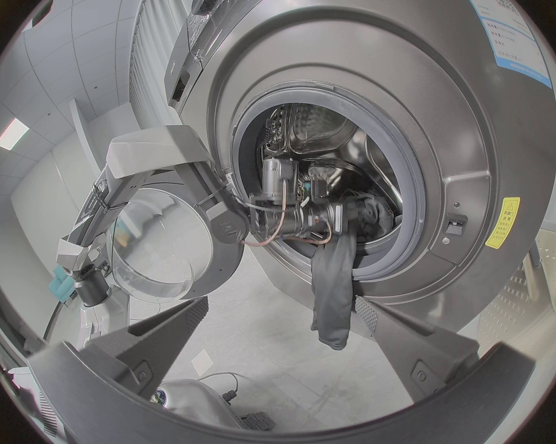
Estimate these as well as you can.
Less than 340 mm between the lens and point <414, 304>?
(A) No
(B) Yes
(B) Yes
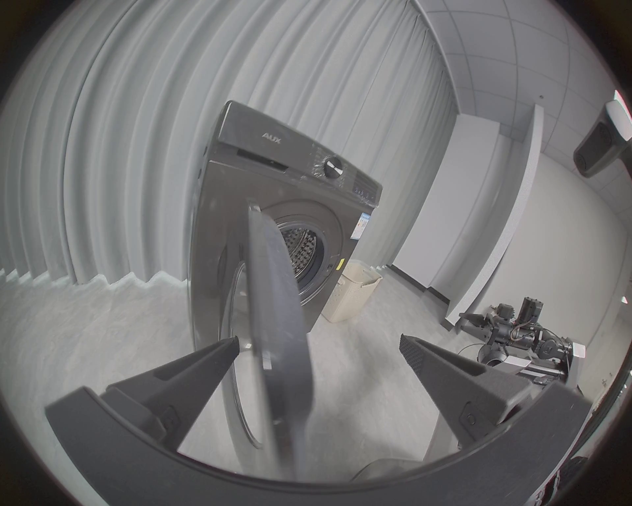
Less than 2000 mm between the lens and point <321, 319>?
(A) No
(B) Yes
(B) Yes
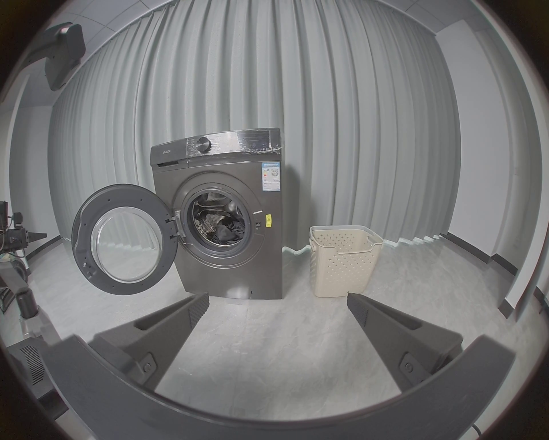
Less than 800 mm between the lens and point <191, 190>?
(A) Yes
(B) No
(A) Yes
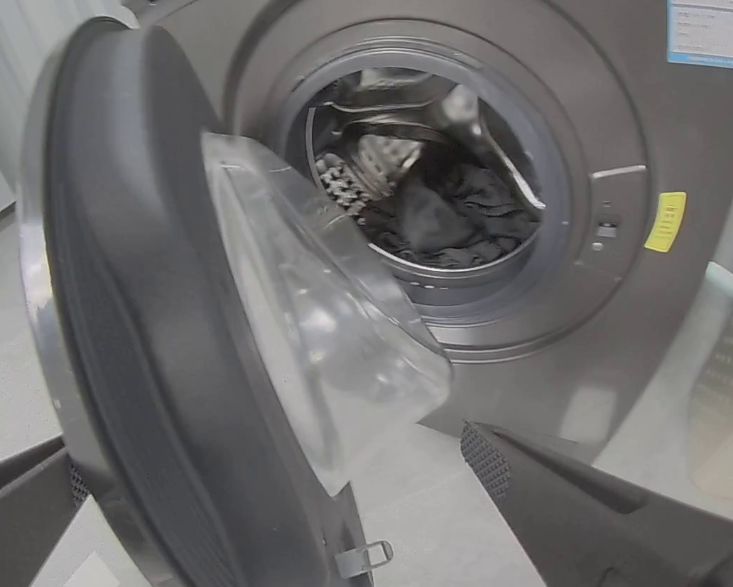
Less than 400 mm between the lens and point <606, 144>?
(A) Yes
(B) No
(A) Yes
